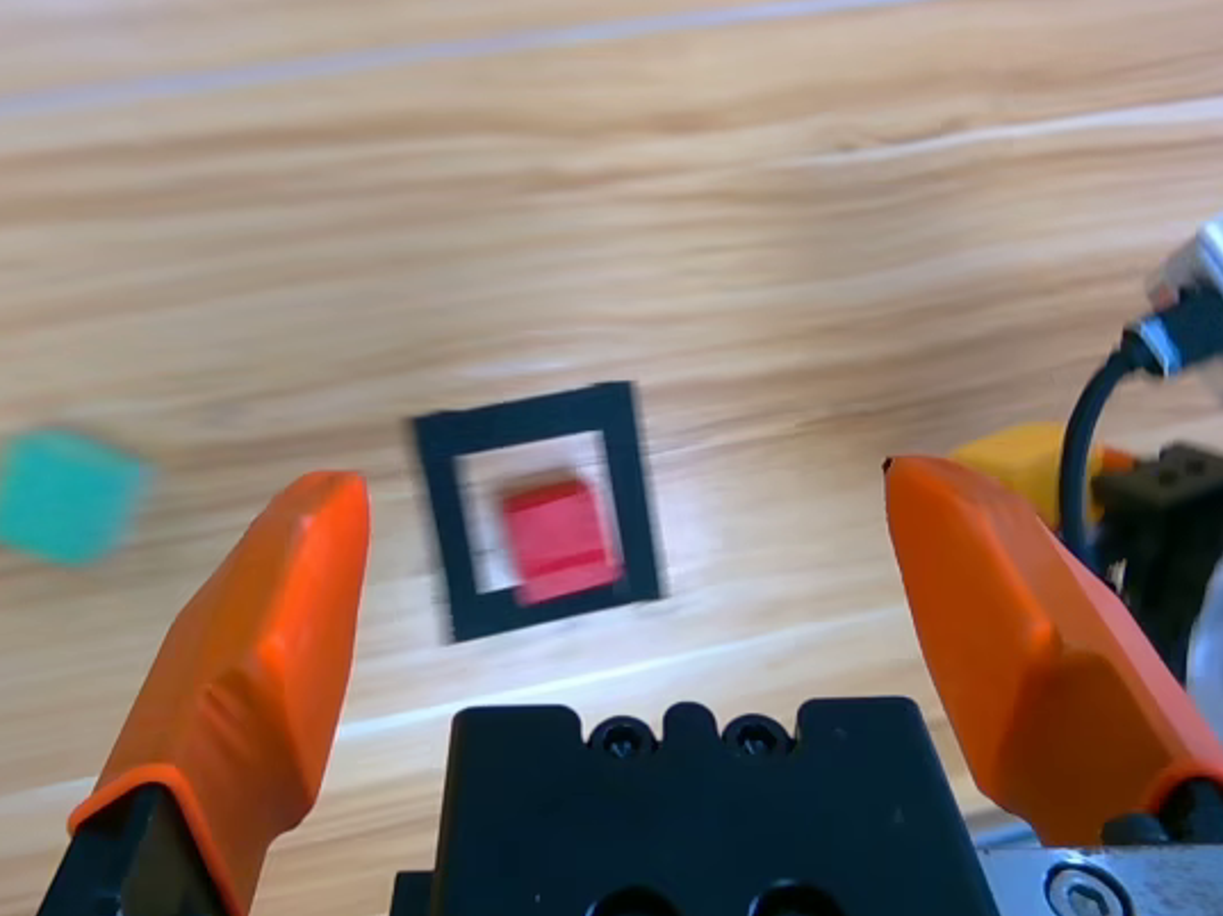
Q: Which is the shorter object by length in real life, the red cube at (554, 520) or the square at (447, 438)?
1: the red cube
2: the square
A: 1
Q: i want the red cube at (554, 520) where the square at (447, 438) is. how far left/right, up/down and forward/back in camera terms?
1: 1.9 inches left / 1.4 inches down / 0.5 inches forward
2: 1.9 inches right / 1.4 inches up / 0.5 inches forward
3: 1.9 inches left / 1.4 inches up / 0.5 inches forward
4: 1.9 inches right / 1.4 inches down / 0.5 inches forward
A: 3
